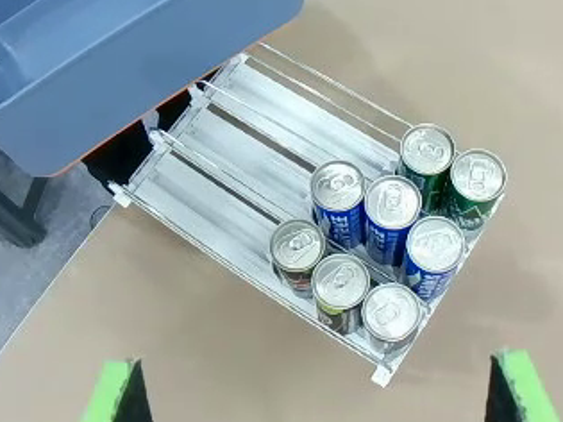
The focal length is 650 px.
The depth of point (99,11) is 52.7 cm.
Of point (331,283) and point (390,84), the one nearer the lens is point (331,283).
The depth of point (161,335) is 69.8 cm.
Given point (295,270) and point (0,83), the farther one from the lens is point (295,270).
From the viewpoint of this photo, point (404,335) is 54.7 cm away.
